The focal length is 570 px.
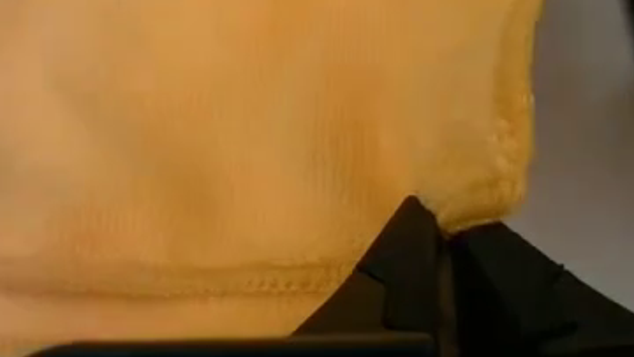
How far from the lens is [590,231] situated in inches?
5.65

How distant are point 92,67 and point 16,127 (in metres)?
0.024

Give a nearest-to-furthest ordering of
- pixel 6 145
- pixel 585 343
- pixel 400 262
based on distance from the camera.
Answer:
pixel 585 343
pixel 400 262
pixel 6 145

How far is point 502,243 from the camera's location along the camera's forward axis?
0.266 ft

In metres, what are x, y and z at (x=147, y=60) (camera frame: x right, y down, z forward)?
(-0.045, -0.032, 0.158)

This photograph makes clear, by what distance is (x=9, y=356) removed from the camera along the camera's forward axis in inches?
5.25

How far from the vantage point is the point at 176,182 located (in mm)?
141

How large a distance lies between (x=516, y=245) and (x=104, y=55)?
4.91 inches

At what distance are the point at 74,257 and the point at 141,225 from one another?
15mm

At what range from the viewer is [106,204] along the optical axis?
0.457 ft

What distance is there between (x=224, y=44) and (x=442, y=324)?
0.100m

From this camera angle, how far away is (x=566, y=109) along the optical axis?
15.9 cm

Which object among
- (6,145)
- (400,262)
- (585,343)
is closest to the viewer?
(585,343)

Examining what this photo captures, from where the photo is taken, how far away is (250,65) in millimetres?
153

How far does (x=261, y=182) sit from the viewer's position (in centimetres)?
13.7

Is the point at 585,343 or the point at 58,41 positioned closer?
the point at 585,343

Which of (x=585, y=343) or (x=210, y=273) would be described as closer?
(x=585, y=343)

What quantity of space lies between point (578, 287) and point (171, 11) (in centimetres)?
13.7

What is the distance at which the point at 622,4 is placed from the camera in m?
0.175

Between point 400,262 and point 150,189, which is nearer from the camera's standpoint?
point 400,262

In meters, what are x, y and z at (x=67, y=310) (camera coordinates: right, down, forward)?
(-0.054, 0.029, 0.135)

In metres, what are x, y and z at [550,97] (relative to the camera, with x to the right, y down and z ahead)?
(0.069, -0.024, 0.161)
